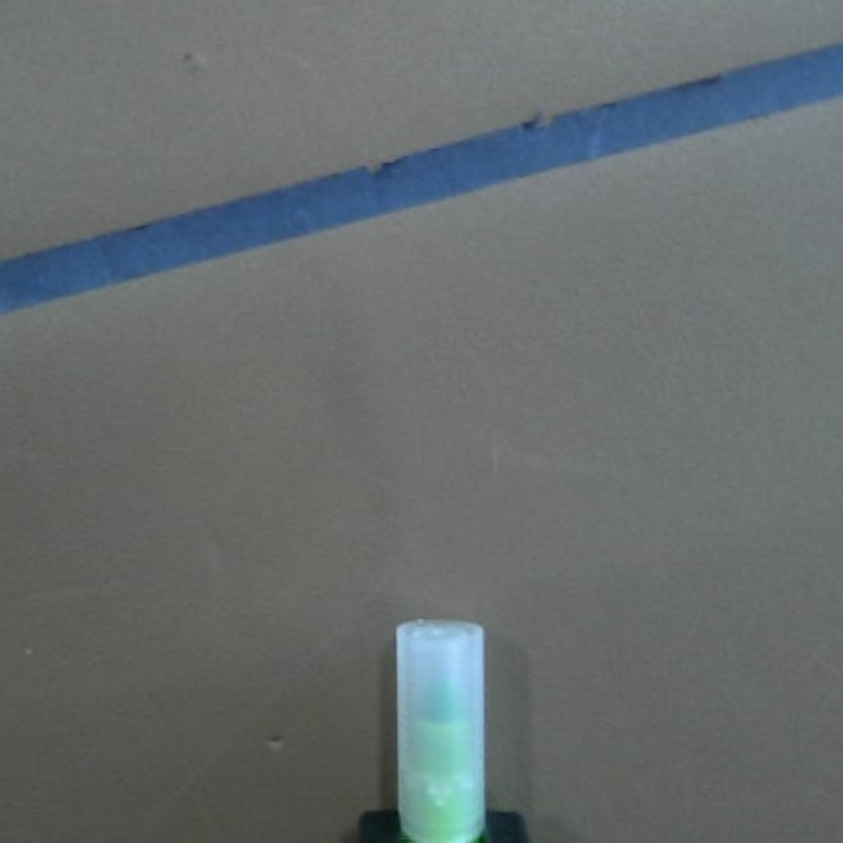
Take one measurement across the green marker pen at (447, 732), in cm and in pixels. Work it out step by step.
Real size ≈ 1.5 cm
Endpoints: (398, 732), (482, 732)
Size in the image = 482 − 398 = 84 px
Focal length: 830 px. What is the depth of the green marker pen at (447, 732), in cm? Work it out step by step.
Distance from the camera = focal length × real size ÷ size in the image = 830 × 1.5 ÷ 84 = 14.8 cm
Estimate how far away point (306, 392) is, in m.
0.160
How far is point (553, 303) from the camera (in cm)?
15.9
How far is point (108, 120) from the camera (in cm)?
16.2
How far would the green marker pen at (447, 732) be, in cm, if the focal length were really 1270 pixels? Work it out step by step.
Distance from the camera = focal length × real size ÷ size in the image = 1270 × 1.5 ÷ 84 = 22.7 cm
